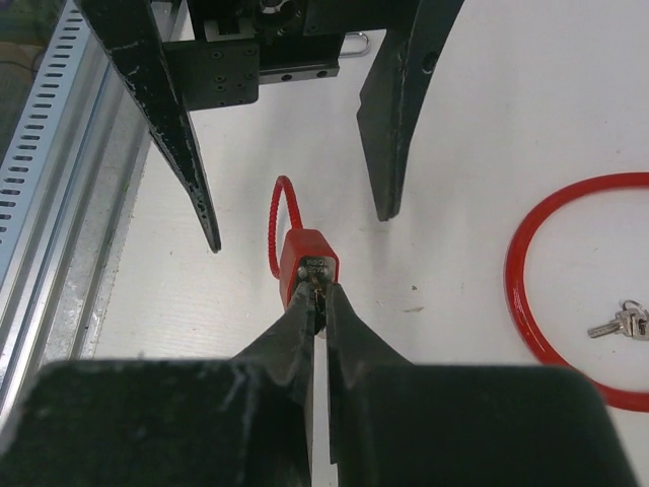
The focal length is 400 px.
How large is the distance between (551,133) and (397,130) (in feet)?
0.721

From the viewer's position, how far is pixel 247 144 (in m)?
0.337

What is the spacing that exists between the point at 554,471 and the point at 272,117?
0.347m

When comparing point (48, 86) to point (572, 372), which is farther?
point (48, 86)

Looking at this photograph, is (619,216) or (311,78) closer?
(311,78)

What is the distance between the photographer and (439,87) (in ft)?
1.144

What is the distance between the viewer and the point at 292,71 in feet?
0.685

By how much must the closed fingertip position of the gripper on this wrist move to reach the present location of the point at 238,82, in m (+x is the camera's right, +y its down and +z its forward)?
(-0.042, -0.099, 0.045)

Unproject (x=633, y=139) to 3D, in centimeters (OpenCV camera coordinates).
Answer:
(25.9, -9.0, 32.9)

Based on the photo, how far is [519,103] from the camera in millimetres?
342

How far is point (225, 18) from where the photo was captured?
0.166 m

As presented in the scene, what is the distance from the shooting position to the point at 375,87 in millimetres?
196

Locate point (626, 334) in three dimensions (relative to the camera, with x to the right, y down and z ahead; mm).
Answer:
(217, 63, 282)

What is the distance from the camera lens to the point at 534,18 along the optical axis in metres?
0.368

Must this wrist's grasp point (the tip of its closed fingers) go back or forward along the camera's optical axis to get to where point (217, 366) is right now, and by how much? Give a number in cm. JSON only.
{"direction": "back", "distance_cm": 11.5}

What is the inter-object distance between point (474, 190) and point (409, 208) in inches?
2.19

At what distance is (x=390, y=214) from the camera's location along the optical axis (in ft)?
0.696

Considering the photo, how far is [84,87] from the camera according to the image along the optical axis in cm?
36.2

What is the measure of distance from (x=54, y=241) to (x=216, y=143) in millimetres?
155

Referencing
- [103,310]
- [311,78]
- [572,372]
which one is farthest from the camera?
[103,310]

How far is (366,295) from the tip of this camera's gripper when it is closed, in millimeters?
153

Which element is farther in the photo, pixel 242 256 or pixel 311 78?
pixel 242 256

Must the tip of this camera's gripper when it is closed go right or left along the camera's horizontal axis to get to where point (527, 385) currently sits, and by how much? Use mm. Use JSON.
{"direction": "right", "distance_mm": 19}

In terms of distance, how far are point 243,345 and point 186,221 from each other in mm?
111

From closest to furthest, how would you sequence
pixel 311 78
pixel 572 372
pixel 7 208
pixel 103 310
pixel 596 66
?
1. pixel 572 372
2. pixel 311 78
3. pixel 103 310
4. pixel 7 208
5. pixel 596 66

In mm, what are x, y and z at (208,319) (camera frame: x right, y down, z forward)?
(-88, 55, 296)

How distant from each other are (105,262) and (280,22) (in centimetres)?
23.6
